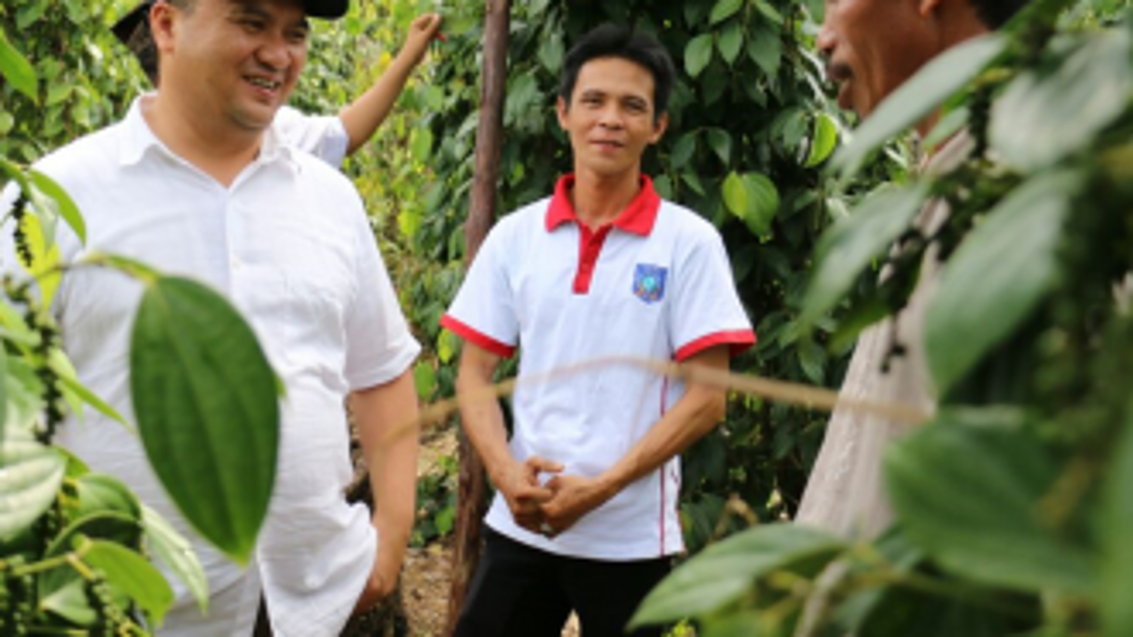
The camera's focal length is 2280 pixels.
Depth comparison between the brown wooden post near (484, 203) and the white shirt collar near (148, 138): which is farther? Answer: The brown wooden post.
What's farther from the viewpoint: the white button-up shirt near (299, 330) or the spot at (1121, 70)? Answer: The white button-up shirt near (299, 330), by depth.
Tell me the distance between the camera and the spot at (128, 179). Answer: Depth: 2.54 m.
